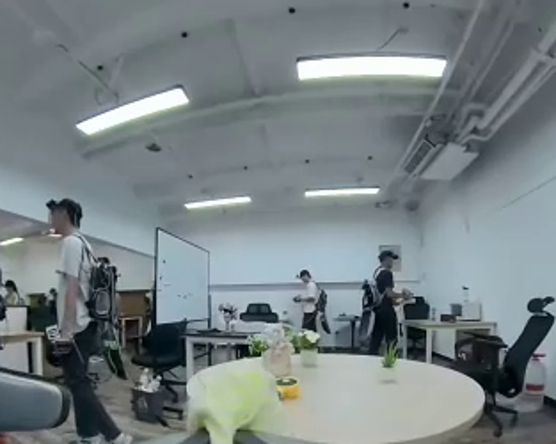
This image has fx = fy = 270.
The distance from the camera to the spot at (178, 409) is 190 centimetres.
Seen from the camera, the spot at (389, 194) lies at a depth of 549 centimetres.
The distance between the lens and the spot at (141, 59) is 278 centimetres.
The front-to-back separation from the spot at (63, 301) back to the spot at (382, 132) is 287 centimetres.
The camera sees the spot at (18, 322) at a depth of 211 centimetres.
Taking depth into account, the spot at (18, 322) and the spot at (141, 59) are 342 centimetres apart.
